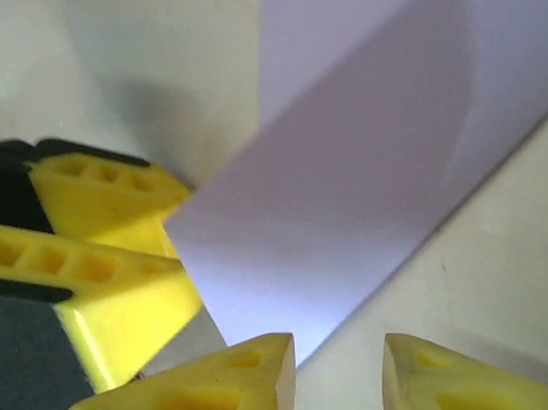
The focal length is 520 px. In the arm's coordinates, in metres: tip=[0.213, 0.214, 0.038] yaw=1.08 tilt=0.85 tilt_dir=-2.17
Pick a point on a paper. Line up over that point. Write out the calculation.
Paper: at (442, 64)
Spot straight below the gripper: (437, 297)
Error right in the image ≈ -0.004 m
Error up in the image ≈ 0.049 m
Image right, in the arm's axes = (cos(yaw), sin(yaw)) = (cos(1.08), sin(1.08)) = (0.471, 0.882)
Image up, in the arm's axes = (-sin(yaw), cos(yaw)) = (-0.882, 0.471)
Move = error right × image right + error up × image up = -0.004 × (0.471, 0.882) + 0.049 × (-0.882, 0.471) = (-0.045, 0.020) m
New position = tip + move = (0.213, 0.214) + (-0.045, 0.020) = (0.168, 0.234) m
Distance to move = √((-0.045)² + 0.020²) = 0.049 m
Lined up before the move (within 0.02 m)? 0.049 ≥ 0.02, so no
